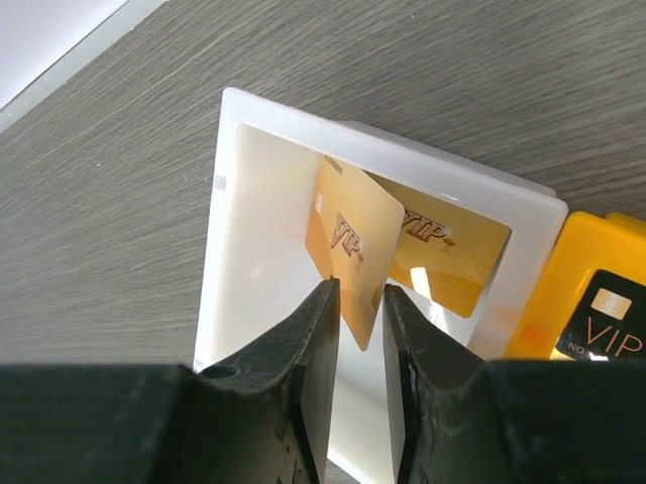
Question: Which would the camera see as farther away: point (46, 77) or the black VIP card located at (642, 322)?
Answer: The more distant is point (46, 77).

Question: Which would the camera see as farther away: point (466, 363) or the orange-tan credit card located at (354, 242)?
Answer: The more distant is the orange-tan credit card located at (354, 242).

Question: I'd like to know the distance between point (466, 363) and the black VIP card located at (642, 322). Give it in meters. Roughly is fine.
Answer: Around 0.11 meters.

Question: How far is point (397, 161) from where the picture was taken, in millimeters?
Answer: The camera is 128 millimeters from point (397, 161).

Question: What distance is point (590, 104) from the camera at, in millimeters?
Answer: The camera is 157 millimeters from point (590, 104).

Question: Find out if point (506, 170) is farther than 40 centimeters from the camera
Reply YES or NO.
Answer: NO.

